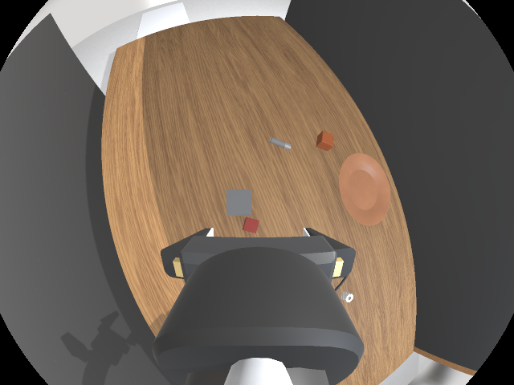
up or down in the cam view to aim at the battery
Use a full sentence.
To be aimed dead at the battery, I should move in my camera view up.
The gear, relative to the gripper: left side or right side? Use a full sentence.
The gear lies to the gripper's right.
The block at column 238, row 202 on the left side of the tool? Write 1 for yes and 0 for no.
1
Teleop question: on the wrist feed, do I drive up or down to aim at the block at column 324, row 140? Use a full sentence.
Judging by the wrist camera, the tool tip reaches alignment with the block at column 324, row 140 by moving up.
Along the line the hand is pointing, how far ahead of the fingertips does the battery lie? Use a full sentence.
The approach-axis offset between the TCP and the battery is 9.9 inches.
